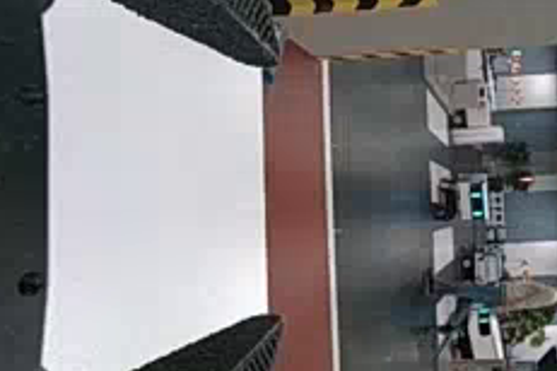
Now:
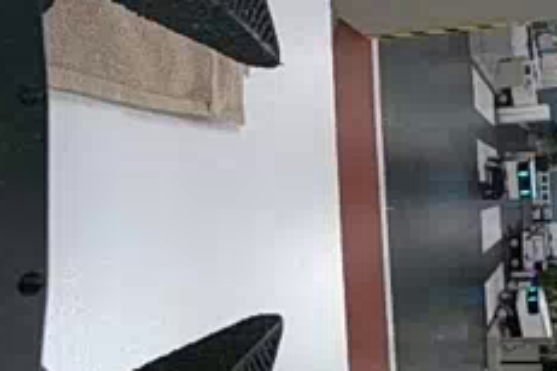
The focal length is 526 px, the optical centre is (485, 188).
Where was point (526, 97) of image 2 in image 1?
[480, 119]
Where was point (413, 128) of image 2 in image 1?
[364, 148]
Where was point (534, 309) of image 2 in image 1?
[485, 331]
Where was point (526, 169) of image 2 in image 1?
[479, 191]
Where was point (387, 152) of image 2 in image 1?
[335, 172]
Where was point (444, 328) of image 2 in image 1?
[393, 351]
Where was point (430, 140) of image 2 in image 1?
[381, 161]
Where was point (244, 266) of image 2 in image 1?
[159, 301]
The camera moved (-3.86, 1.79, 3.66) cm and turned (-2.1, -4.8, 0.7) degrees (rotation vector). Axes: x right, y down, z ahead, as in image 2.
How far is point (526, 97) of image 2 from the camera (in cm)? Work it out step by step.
In image 1: (480, 119)
Lens distortion: small
Corrected for the turn = (480, 119) rotated by (2.1, 4.8, -0.7) degrees = (523, 99)
Disparity in x = 523 − 526 = -3 px, too small to triangulate
Depth by eye ≈ 890.8 cm
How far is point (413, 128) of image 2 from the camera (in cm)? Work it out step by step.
In image 1: (364, 148)
Lens distortion: small
Corrected for the turn = (364, 148) rotated by (2.1, 4.8, -0.7) degrees = (409, 131)
Disparity in x = 409 − 413 = -4 px, too small to triangulate
Depth by eye ≈ 393.5 cm
